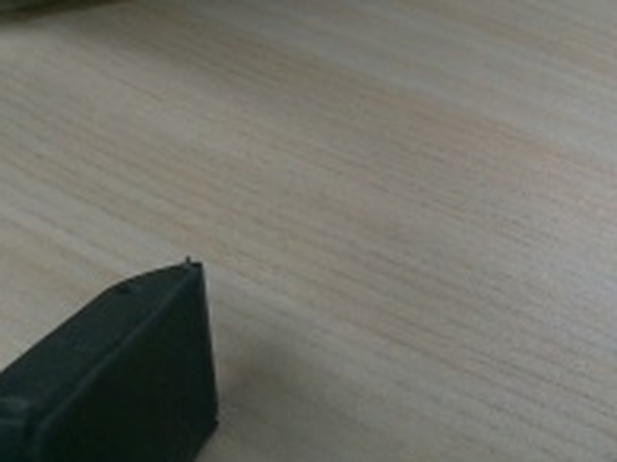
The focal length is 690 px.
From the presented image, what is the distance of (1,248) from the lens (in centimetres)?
12.8

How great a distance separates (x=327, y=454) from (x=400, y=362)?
0.017 metres

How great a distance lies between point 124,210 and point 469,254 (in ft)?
0.196

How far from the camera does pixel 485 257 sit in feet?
0.358

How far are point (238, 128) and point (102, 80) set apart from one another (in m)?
0.030

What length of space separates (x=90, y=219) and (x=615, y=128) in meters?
0.093

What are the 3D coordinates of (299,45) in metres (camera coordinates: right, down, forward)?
(-0.001, -0.036, 0.139)

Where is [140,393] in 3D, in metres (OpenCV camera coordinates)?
(-0.016, 0.016, 0.073)

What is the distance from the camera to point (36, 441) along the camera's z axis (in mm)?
59

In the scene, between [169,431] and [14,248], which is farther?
[14,248]

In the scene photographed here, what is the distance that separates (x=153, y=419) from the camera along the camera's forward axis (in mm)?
75

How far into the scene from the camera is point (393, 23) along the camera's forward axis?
138 mm

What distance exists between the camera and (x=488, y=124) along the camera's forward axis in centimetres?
12.2

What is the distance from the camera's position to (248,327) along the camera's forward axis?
0.366 feet

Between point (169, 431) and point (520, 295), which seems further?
point (520, 295)

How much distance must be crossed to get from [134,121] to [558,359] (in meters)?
0.088

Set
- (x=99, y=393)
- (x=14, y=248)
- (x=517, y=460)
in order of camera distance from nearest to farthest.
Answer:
(x=99, y=393) → (x=517, y=460) → (x=14, y=248)

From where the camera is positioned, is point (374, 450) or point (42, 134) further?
point (42, 134)

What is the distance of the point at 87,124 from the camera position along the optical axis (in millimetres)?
138

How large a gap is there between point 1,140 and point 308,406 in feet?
0.257

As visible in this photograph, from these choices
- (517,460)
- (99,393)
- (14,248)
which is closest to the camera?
(99,393)

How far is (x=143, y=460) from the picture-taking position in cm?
7.4

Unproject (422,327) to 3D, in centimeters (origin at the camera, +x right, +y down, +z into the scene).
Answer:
(1.8, 1.5, 10.6)
